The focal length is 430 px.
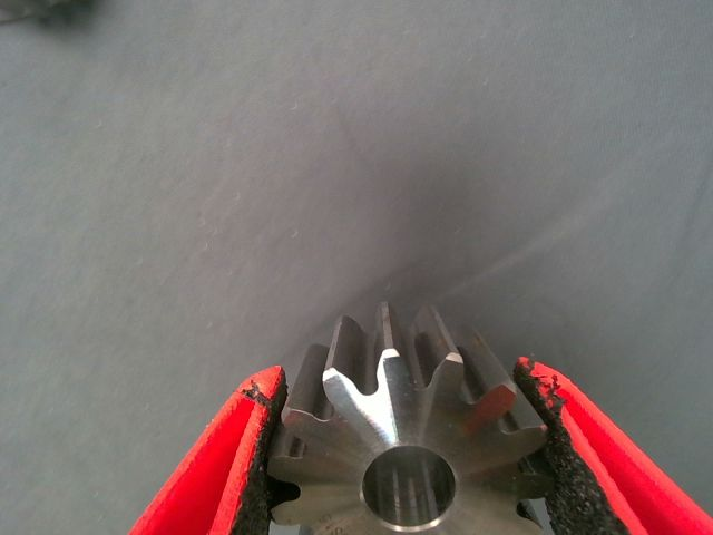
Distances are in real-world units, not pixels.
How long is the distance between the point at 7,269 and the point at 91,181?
5.3 centimetres

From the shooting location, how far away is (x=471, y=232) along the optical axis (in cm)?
16.8

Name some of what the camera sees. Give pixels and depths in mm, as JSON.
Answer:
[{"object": "larger gear", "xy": [407, 428], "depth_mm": 71}]

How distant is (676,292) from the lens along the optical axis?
7.36 inches

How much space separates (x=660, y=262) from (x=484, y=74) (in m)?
0.11

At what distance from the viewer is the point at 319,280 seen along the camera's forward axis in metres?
0.17

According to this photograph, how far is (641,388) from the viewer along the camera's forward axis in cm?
19.9

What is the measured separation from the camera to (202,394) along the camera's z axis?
0.624 ft

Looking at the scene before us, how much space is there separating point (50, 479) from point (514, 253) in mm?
236

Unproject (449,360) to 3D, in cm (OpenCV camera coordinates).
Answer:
(1.4, 1.6, 6.9)

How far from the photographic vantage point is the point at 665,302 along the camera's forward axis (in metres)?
0.19

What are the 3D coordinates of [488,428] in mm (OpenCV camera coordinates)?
(21, 28, 71)

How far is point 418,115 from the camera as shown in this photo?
15.3 centimetres

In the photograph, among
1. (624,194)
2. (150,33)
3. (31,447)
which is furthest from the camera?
(31,447)

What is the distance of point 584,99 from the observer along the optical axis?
15.5cm

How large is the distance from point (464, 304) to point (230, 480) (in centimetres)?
13.0

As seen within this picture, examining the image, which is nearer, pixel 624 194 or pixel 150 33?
pixel 150 33

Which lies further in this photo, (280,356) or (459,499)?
(280,356)
